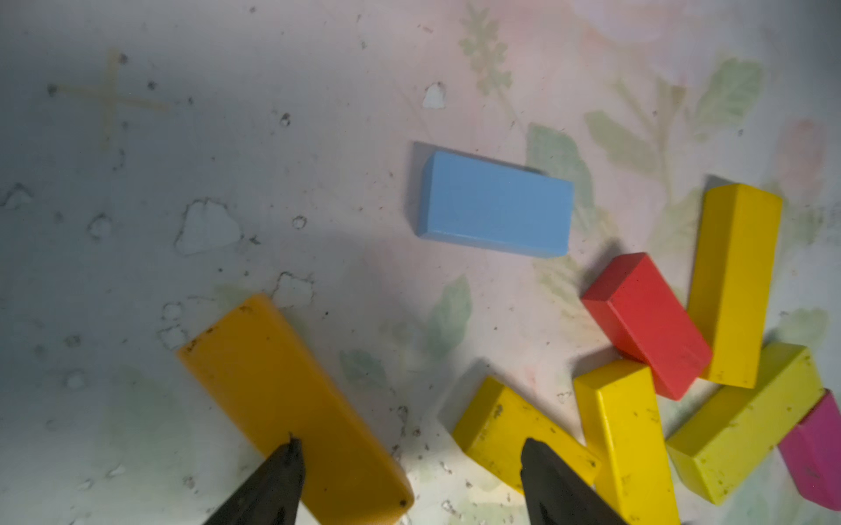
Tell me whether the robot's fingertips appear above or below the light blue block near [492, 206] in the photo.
The robot's fingertips appear below the light blue block near [492, 206] in the photo.
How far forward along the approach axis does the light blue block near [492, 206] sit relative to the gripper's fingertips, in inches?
I'd say 1.8 inches.
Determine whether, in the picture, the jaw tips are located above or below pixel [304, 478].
In the picture, the jaw tips are above pixel [304, 478].
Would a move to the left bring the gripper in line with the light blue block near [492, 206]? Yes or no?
no
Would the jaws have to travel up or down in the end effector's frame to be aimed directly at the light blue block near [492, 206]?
You'd move up.
